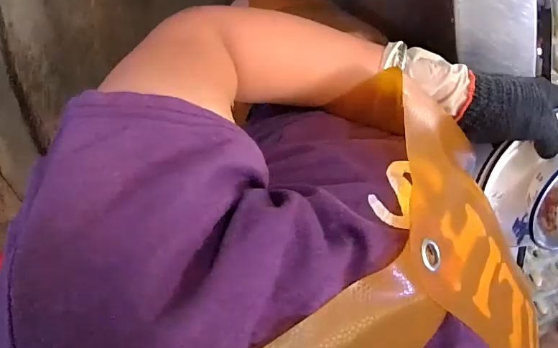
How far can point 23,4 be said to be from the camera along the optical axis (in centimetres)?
115.5

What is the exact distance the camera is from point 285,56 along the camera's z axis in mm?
305

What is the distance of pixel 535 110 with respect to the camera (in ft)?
0.973

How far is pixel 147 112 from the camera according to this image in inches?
7.34

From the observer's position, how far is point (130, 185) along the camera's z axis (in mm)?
152

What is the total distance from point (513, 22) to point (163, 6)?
1.110m

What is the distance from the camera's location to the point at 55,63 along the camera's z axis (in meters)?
1.265

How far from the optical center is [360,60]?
1.030 ft

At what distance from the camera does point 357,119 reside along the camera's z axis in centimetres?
33.5

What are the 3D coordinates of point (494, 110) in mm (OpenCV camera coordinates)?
(162, -46, 304)

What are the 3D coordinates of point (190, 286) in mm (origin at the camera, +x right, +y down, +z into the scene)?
(-27, 33, 125)

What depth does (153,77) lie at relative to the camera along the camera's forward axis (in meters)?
0.243

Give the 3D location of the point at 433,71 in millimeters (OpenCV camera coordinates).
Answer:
(114, -76, 307)
